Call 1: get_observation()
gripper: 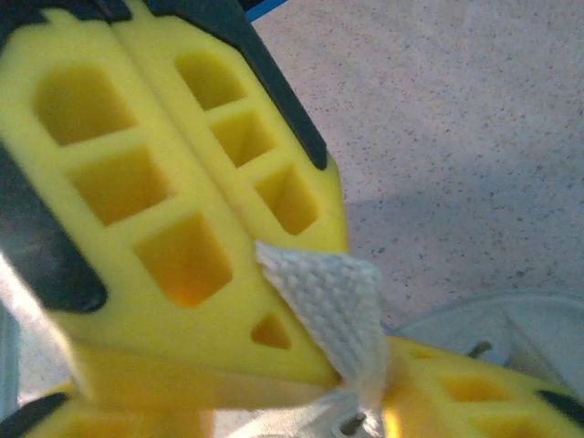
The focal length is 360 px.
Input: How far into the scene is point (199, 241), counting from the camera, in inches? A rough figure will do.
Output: 2
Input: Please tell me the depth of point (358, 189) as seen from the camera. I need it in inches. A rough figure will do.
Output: 11
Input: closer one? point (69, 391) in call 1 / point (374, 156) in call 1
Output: point (69, 391) in call 1
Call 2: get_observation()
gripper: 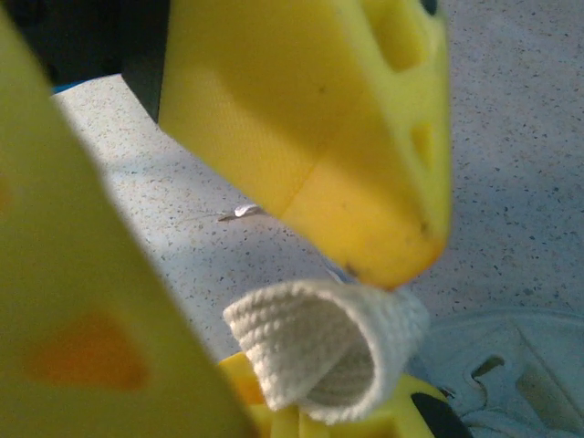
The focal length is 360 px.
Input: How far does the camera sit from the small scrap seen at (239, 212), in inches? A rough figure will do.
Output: 11
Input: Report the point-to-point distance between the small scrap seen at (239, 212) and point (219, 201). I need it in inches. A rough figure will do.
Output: 1
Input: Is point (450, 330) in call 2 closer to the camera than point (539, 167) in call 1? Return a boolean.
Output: true
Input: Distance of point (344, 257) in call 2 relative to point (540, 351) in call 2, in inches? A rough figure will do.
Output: 6
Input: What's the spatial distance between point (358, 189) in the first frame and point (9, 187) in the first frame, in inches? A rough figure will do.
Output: 10
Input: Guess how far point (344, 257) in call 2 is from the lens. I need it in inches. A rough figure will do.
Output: 2
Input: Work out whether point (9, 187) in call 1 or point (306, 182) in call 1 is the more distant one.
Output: point (306, 182) in call 1
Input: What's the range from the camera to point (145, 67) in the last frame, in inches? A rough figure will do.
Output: 3
